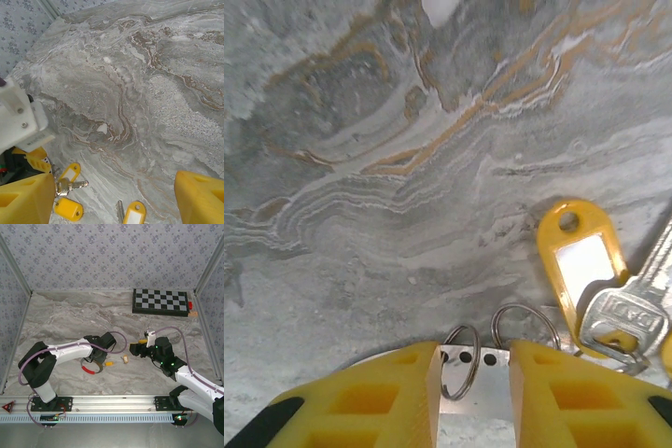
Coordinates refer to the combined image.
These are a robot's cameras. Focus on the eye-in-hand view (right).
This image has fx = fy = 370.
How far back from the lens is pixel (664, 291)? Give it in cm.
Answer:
The depth is 10.2 cm.
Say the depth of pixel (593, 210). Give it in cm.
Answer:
Roughly 10.1 cm from the viewpoint.
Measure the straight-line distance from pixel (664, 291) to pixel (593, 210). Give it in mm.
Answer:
Somewhere around 32 mm.
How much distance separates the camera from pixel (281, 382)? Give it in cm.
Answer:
Somewhere near 14.9 cm.
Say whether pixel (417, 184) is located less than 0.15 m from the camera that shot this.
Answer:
yep
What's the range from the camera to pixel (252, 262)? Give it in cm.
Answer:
14.0 cm.
